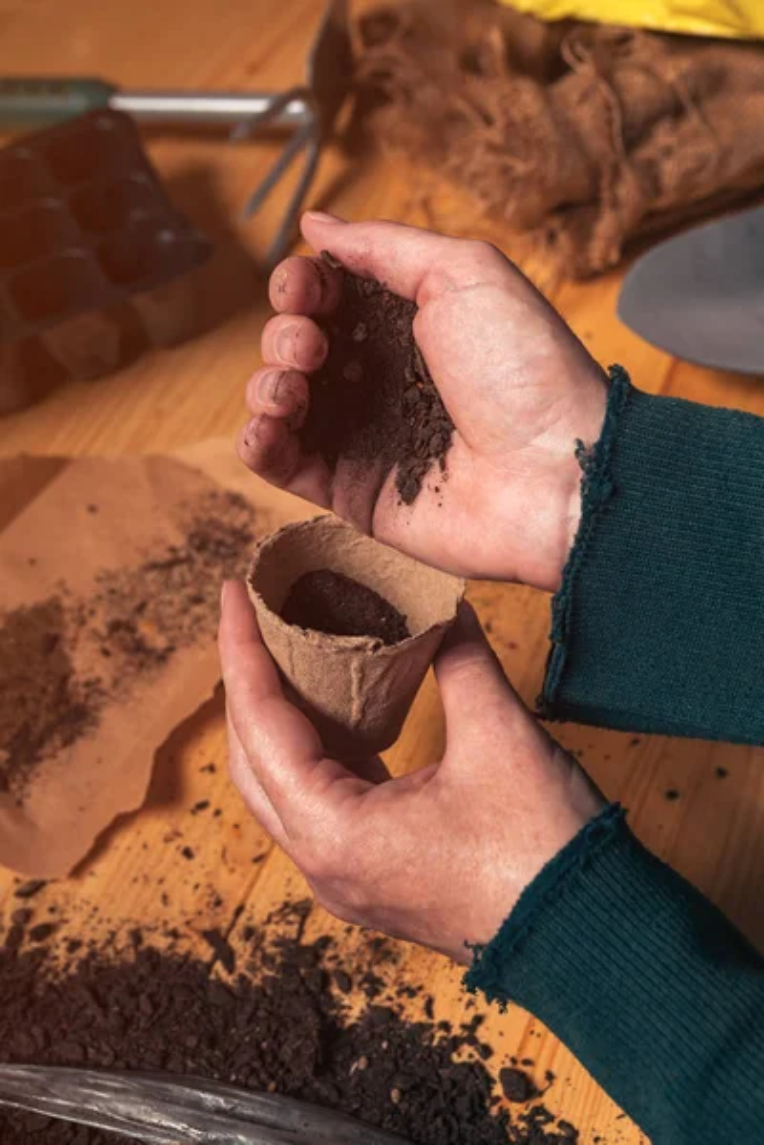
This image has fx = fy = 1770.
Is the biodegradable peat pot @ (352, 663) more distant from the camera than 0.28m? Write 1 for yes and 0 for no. 1
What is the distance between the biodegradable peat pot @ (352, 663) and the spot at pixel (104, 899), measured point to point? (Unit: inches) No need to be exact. 6in
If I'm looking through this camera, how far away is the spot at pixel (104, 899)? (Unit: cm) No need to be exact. 64cm
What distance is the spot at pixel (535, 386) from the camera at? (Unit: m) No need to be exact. 0.58m
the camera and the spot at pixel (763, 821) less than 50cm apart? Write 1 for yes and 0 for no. 0
